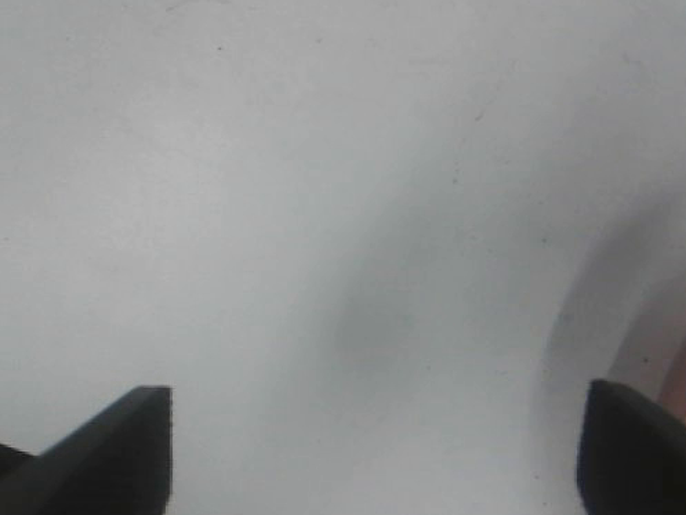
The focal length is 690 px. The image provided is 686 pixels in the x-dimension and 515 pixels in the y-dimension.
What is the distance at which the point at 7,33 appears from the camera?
0.229 meters

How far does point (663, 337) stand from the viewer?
9.55 inches

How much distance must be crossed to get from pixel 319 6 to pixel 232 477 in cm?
16.4

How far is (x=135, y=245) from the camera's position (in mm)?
237

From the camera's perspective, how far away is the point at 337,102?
9.17 inches

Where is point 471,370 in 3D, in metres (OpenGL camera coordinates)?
(0.046, -0.040, -0.243)

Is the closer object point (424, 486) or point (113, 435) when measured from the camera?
point (113, 435)

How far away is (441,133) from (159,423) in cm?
15.2

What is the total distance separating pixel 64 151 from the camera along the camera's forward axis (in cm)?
23.3

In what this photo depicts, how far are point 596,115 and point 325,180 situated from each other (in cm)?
9.6

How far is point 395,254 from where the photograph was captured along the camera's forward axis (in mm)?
238

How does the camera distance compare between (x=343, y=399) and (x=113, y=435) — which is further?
(x=343, y=399)

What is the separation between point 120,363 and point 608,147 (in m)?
0.184

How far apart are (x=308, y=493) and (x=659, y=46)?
0.648 feet

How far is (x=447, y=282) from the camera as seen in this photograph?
0.240 meters

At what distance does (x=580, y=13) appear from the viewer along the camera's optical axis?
231 millimetres

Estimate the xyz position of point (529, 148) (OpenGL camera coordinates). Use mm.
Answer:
(64, 38, -235)

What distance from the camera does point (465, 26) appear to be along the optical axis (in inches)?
9.09

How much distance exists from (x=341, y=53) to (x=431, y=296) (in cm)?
8.8

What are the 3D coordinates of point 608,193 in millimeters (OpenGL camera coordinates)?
(92, 22, -237)
